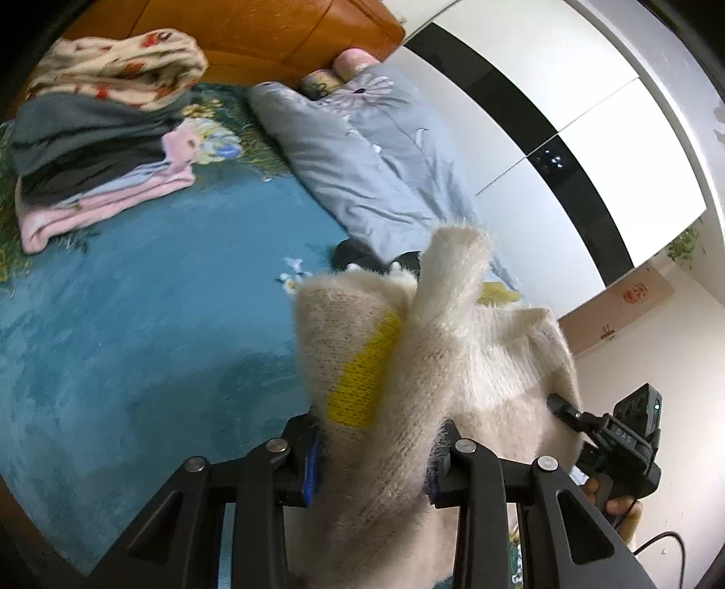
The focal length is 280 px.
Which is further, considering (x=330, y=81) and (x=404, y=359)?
(x=330, y=81)

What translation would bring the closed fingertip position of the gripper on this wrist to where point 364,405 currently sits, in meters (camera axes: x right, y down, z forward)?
(0.000, -0.005, -0.037)

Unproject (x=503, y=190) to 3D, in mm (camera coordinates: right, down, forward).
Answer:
(838, -781, 1407)

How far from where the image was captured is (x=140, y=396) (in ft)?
0.67

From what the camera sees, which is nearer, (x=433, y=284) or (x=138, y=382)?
(x=433, y=284)

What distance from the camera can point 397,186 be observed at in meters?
0.66

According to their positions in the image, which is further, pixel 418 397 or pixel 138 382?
pixel 138 382

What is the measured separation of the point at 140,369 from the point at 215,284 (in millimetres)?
155

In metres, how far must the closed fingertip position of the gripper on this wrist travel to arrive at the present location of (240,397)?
0.22

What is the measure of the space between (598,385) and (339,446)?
122.08 inches

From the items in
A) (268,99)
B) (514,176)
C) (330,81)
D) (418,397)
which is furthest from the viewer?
(514,176)

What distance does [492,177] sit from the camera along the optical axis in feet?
4.57

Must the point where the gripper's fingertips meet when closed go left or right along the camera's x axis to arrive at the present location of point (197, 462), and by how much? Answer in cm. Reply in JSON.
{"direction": "left", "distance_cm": 5.2}

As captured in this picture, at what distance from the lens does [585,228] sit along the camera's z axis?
4.239 feet

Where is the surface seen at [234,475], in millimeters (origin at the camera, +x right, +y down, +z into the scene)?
(-40, 48, 69)

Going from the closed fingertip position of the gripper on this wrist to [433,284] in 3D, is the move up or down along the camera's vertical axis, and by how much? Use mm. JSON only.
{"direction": "up", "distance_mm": 48}

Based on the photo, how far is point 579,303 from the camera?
5.004ft

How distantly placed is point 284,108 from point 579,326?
3.06 metres

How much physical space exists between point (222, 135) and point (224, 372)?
54.7 centimetres

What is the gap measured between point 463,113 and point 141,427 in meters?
1.87

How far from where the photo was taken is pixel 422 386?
0.09 meters

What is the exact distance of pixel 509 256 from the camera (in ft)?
5.24

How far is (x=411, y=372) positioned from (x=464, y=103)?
5.916 ft

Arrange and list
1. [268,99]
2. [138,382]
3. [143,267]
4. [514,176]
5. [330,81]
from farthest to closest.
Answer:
1. [514,176]
2. [330,81]
3. [268,99]
4. [143,267]
5. [138,382]

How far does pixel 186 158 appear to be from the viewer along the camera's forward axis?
306mm

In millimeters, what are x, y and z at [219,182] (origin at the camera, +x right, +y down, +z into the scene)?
(-268, -251, 415)

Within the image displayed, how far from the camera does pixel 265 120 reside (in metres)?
0.56
